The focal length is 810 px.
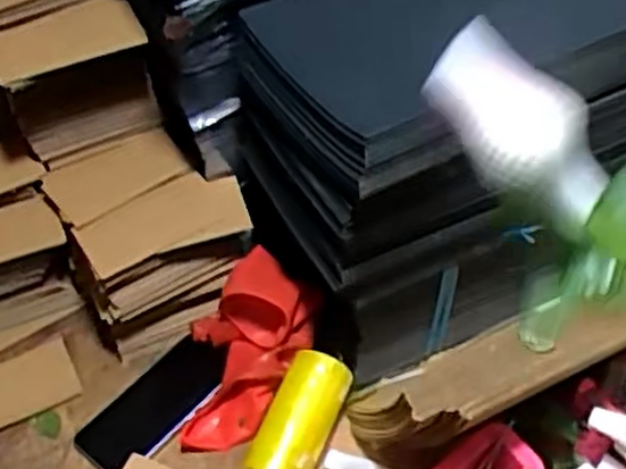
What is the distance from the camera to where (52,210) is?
87.4 centimetres

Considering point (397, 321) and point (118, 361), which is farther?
point (118, 361)

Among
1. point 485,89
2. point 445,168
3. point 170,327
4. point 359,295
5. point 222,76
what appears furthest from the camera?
point 170,327

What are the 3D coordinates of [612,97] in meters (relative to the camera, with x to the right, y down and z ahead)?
(0.249, -0.114, 0.667)

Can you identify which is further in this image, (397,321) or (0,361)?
(0,361)

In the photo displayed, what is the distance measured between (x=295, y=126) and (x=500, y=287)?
0.869 feet

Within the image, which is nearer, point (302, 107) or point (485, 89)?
point (485, 89)

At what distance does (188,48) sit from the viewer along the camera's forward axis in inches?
28.94

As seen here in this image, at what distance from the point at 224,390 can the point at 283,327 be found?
8.7 cm

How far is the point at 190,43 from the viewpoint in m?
0.73

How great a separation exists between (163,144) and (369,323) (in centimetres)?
32.5

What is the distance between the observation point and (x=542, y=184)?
30.8 cm

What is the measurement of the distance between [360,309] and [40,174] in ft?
1.32

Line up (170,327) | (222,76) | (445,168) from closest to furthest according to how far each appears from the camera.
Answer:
1. (445,168)
2. (222,76)
3. (170,327)

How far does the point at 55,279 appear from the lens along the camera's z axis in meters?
0.91

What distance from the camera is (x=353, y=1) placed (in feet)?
2.42

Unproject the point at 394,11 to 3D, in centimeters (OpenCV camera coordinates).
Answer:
(7.6, -20.7, 75.1)

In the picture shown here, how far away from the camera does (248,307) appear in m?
0.79

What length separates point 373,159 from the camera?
22.78 inches

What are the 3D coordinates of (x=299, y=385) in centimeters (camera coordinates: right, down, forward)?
(-1.3, 13.9, 74.7)

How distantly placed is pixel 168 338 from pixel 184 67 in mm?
285

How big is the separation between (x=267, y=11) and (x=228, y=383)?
356 millimetres

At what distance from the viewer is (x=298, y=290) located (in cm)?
81.0
